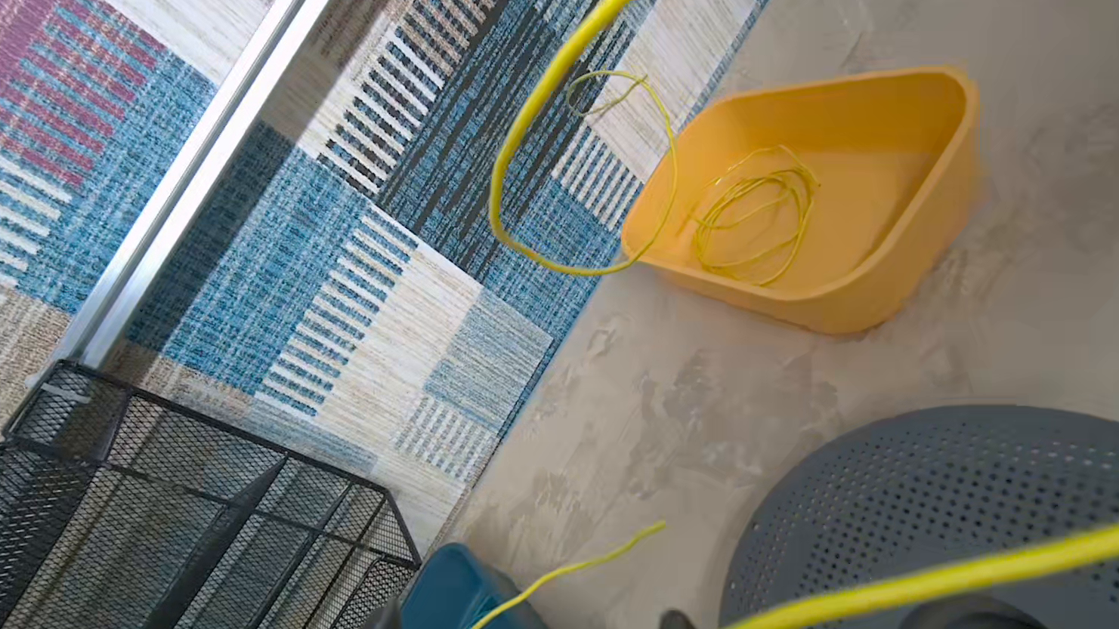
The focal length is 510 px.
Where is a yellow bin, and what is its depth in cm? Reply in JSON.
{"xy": [882, 131], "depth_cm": 36.9}
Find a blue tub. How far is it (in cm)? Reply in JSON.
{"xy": [459, 587], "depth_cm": 47.7}
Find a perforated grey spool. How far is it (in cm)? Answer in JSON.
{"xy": [942, 484], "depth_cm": 21.1}
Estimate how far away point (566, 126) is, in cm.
57.2
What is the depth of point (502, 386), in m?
0.61
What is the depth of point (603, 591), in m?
0.39
